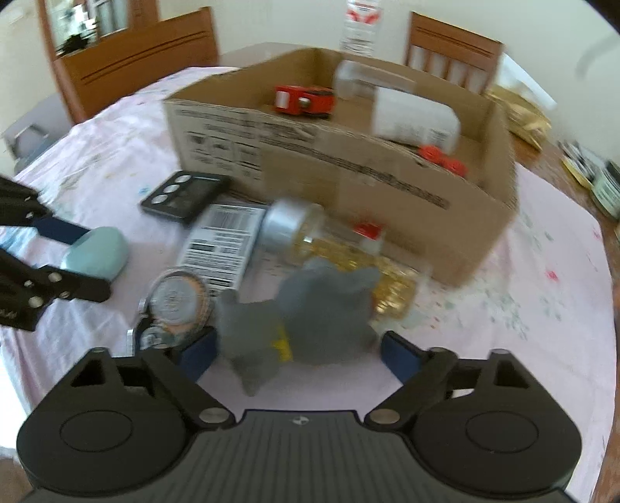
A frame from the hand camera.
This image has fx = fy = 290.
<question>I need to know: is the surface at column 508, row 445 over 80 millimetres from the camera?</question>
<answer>no</answer>
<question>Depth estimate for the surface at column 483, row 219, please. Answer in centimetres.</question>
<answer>12.4 centimetres</answer>
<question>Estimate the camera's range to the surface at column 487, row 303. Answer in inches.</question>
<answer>6.7 inches</answer>
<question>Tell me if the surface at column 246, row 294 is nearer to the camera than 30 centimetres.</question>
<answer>yes</answer>
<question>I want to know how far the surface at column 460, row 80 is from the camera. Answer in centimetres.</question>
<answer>85.4 centimetres</answer>
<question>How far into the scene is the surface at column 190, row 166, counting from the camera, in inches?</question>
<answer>8.7 inches</answer>
